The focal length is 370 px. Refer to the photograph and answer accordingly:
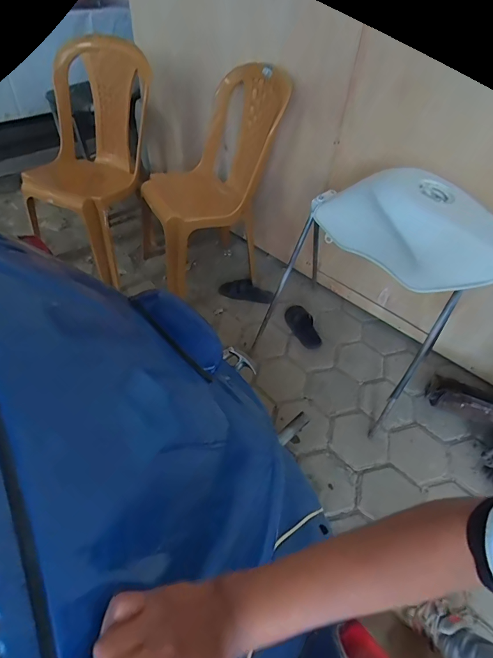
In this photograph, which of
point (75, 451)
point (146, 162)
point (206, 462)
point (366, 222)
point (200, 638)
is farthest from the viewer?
point (146, 162)

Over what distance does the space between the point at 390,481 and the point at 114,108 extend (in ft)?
6.13

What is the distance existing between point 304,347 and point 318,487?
22.44 inches

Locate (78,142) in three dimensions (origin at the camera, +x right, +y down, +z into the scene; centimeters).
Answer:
(-86.4, -96.3, 191.4)

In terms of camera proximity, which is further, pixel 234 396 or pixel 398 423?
pixel 398 423

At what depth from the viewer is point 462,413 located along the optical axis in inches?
49.56

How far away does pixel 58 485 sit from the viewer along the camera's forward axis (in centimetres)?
68.8

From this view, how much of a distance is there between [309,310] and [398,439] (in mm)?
658

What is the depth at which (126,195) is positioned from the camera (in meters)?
1.78

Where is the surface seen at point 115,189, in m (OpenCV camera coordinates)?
(-0.628, -0.667, 1.776)

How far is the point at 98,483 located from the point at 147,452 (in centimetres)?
10.7

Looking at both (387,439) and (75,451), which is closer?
(75,451)

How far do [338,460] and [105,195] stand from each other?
1.57m

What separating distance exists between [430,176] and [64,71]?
5.017 ft

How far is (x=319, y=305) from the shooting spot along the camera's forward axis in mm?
1718

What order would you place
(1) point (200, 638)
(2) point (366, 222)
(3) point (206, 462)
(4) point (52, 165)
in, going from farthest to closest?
1. (4) point (52, 165)
2. (2) point (366, 222)
3. (3) point (206, 462)
4. (1) point (200, 638)

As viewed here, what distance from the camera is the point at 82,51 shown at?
153.4 centimetres

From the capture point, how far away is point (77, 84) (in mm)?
1999

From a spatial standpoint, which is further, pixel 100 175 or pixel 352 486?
pixel 100 175

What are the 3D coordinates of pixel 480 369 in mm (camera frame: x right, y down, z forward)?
(925, 160, 1467)

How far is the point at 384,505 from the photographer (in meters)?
1.14

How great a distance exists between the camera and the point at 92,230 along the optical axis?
4.990 feet

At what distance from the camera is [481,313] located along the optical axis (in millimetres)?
1242
